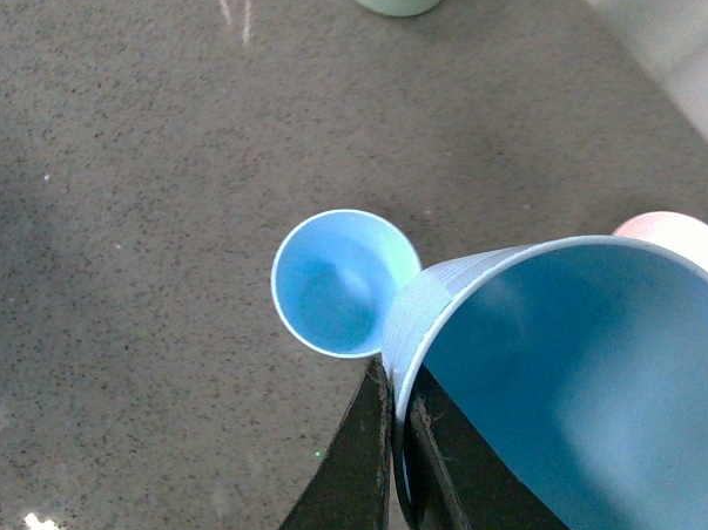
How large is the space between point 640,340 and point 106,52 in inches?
14.75

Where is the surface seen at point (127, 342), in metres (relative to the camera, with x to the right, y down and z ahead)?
(-0.140, 0.048, 0.288)

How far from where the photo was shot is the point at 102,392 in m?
0.278

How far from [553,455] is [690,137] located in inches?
15.67

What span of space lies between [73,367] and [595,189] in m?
0.397

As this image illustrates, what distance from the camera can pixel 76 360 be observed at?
28.1cm

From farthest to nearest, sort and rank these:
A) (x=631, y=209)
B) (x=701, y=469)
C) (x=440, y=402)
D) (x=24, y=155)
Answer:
1. (x=631, y=209)
2. (x=24, y=155)
3. (x=701, y=469)
4. (x=440, y=402)

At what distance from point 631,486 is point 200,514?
23.7 centimetres

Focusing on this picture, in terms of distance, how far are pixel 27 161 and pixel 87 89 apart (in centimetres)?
6.5

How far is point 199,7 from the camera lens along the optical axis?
1.174 feet

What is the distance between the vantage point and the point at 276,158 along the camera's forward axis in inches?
13.23

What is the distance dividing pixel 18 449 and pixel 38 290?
93mm

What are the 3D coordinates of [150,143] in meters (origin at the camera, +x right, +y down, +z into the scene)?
(-0.141, -0.084, 0.323)

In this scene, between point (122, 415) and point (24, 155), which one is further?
point (24, 155)

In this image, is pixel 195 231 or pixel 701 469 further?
pixel 195 231

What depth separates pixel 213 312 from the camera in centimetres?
30.1

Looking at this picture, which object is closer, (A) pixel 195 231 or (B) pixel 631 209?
(A) pixel 195 231

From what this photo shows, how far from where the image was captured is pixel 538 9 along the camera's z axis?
41.9 cm

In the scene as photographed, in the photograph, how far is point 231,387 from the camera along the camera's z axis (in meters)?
0.291

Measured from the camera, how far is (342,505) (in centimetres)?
6.1

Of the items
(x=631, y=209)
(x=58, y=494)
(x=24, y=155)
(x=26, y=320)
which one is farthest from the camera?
(x=631, y=209)

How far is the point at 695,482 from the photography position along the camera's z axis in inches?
4.27

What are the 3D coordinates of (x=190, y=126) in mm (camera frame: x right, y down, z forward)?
(-116, -99, 331)
